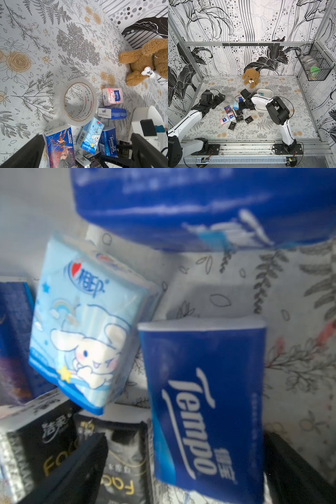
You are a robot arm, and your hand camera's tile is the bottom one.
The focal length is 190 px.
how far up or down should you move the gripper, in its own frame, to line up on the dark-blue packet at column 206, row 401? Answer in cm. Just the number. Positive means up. 3.5
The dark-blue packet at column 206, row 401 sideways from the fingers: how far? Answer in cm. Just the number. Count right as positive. 0.8
